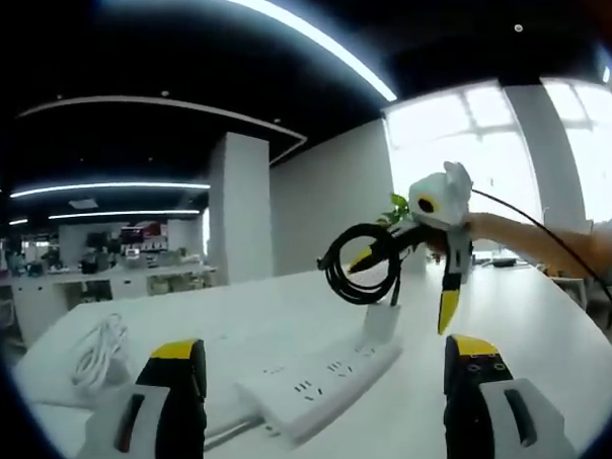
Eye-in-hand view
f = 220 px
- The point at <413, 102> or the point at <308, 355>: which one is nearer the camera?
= point at <308, 355>
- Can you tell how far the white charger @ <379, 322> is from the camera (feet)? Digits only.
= 0.8
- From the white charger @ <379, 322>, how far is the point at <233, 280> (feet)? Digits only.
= 8.9
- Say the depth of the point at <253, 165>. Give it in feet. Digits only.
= 9.9
